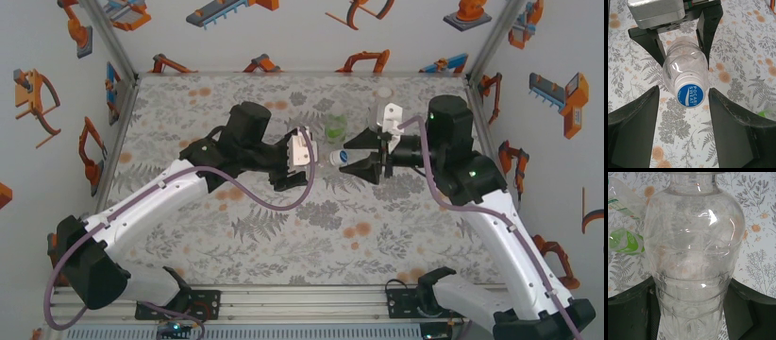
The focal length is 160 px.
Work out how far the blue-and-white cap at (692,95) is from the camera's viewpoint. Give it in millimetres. 150
